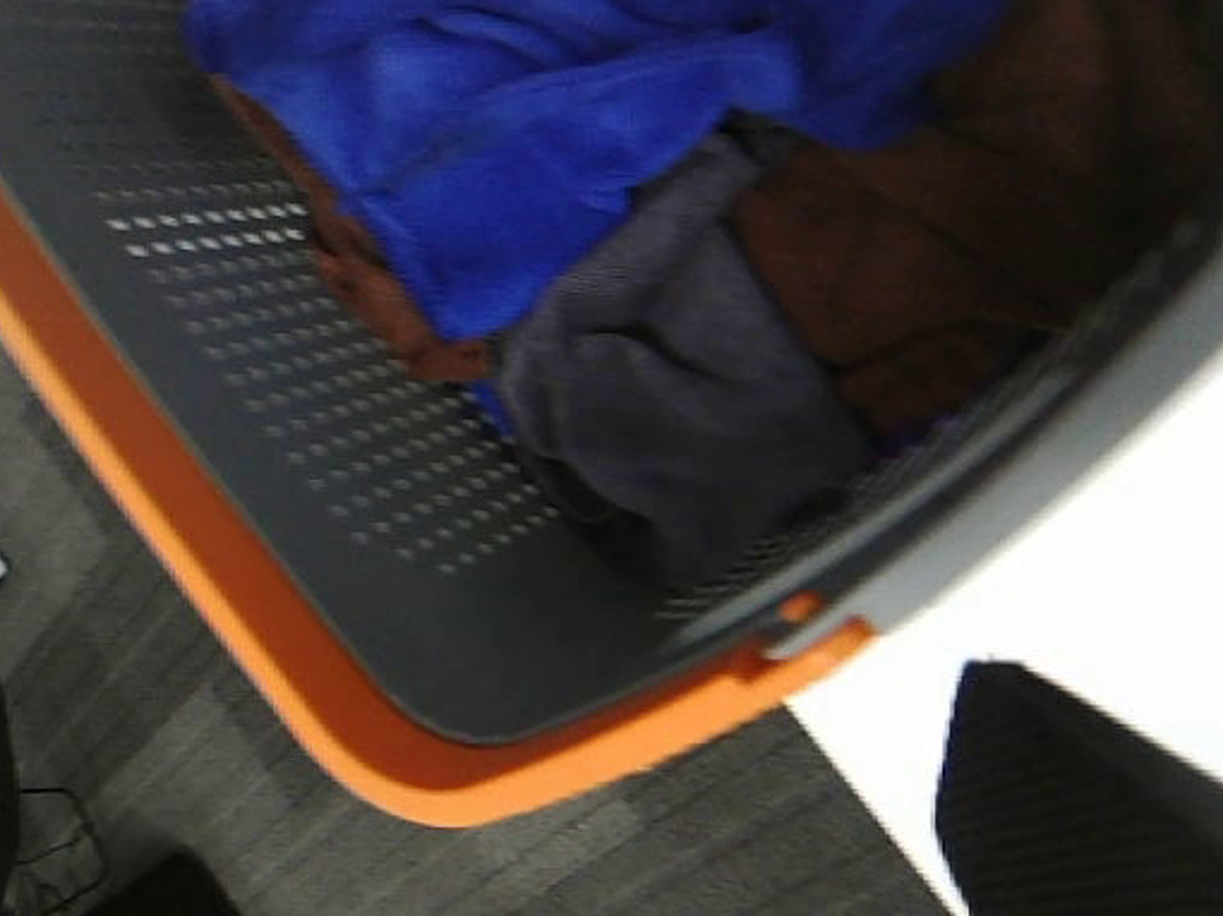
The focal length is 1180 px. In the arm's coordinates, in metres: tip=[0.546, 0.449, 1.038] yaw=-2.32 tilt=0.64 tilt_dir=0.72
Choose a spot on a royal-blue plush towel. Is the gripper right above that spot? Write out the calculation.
Royal-blue plush towel: at (555, 89)
Going straight down, the gripper lands at: (1031, 339)
Offset right in the picture ≈ -0.127 m
Offset up in the picture ≈ 0.061 m
Picture right, in the arm's axes = (cos(yaw), sin(yaw)) = (cos(-2.32), sin(-2.32)) = (-0.681, -0.732)
Picture up, in the arm's axes = (-sin(yaw), cos(yaw)) = (0.732, -0.681)
Move = offset right × picture right + offset up × picture up = -0.127 × (-0.681, -0.732) + 0.061 × (0.732, -0.681) = (0.131, 0.051) m
New position = tip + move = (0.546, 0.449) + (0.131, 0.051) = (0.677, 0.500) m
Distance to move = √(0.131² + 0.051²) = 0.141 m
Lined up (within 0.02 m)? 0.141 ≥ 0.02, so no
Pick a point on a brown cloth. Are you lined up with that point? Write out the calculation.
Brown cloth: at (960, 231)
Going straight down, the gripper lands at: (1031, 339)
Offset right in the picture ≈ -0.024 m
Offset up in the picture ≈ 0.026 m
Picture right, in the arm's axes = (cos(yaw), sin(yaw)) = (cos(-2.32), sin(-2.32)) = (-0.681, -0.732)
Picture up, in the arm's axes = (-sin(yaw), cos(yaw)) = (0.732, -0.681)
Move = offset right × picture right + offset up × picture up = -0.024 × (-0.681, -0.732) + 0.026 × (0.732, -0.681) = (0.035, 0.000) m
New position = tip + move = (0.546, 0.449) + (0.035, 0.000) = (0.581, 0.449) m
Distance to move = √(0.035² + 0.000²) = 0.035 m
Lined up (within 0.02 m)? 0.035 ≥ 0.02, so no
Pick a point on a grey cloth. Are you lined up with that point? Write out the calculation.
Grey cloth: at (675, 399)
Going straight down, the gripper lands at: (1031, 339)
Offset right in the picture ≈ -0.089 m
Offset up in the picture ≈ -0.027 m
Picture right, in the arm's axes = (cos(yaw), sin(yaw)) = (cos(-2.32), sin(-2.32)) = (-0.681, -0.732)
Picture up, in the arm's axes = (-sin(yaw), cos(yaw)) = (0.732, -0.681)
Move = offset right × picture right + offset up × picture up = -0.089 × (-0.681, -0.732) + (-0.027) × (0.732, -0.681) = (0.041, 0.084) m
New position = tip + move = (0.546, 0.449) + (0.041, 0.084) = (0.587, 0.533) m
Distance to move = √(0.041² + 0.084²) = 0.093 m
Lined up (within 0.02 m)? 0.093 ≥ 0.02, so no
